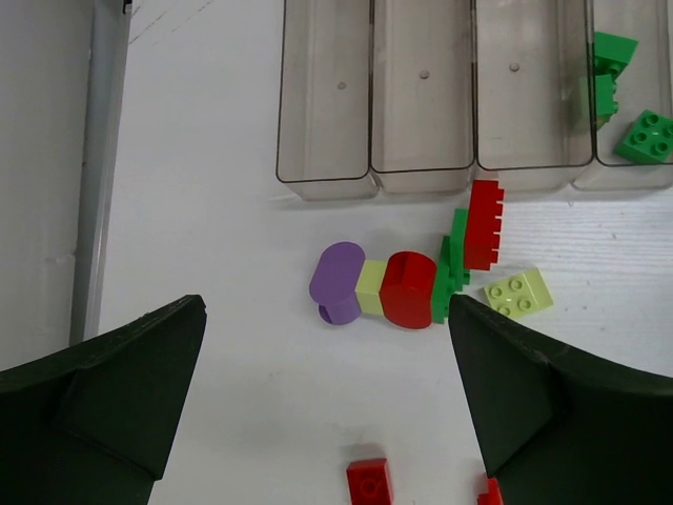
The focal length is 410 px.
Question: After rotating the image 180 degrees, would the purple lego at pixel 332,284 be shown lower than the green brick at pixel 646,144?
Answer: no

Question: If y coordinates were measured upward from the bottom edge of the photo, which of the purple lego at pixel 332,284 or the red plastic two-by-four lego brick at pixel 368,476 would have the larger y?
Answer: the purple lego

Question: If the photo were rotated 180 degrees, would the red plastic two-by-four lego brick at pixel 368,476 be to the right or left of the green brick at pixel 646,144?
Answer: right

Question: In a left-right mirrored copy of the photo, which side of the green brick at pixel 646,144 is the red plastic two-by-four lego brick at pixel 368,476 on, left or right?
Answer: right

